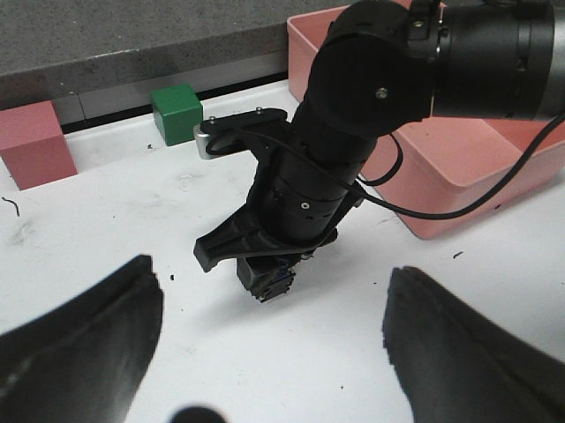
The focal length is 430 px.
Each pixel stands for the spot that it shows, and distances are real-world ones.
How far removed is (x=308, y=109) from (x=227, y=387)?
0.233 m

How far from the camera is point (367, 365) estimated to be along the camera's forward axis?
37.0 centimetres

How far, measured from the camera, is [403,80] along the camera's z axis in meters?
0.212

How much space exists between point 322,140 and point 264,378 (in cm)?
21.2

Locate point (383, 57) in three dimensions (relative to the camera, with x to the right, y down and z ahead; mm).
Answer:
(48, -64, 206)

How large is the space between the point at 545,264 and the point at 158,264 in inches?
15.54

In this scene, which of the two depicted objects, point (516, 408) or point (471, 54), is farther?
point (471, 54)

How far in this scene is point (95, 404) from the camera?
0.081 meters

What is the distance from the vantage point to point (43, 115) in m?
0.452

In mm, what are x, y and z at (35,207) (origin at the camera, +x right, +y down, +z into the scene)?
(-254, 16, 449)

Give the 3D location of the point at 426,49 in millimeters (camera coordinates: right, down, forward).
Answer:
(67, -66, 203)

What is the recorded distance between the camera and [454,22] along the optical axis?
0.203 m

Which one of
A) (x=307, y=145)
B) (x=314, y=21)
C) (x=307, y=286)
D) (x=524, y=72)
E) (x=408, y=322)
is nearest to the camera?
(x=408, y=322)

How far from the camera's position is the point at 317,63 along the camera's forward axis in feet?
0.717

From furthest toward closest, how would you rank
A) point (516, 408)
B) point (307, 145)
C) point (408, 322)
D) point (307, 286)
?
1. point (307, 286)
2. point (307, 145)
3. point (408, 322)
4. point (516, 408)

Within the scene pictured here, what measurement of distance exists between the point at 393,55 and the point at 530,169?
32.4 centimetres

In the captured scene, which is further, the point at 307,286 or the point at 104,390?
the point at 307,286

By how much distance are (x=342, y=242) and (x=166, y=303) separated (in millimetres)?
185

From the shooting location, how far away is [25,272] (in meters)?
0.399

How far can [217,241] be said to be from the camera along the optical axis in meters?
0.302

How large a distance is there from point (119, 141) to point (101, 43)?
0.111 metres

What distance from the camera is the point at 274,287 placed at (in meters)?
0.378

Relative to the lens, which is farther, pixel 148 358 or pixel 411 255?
pixel 411 255
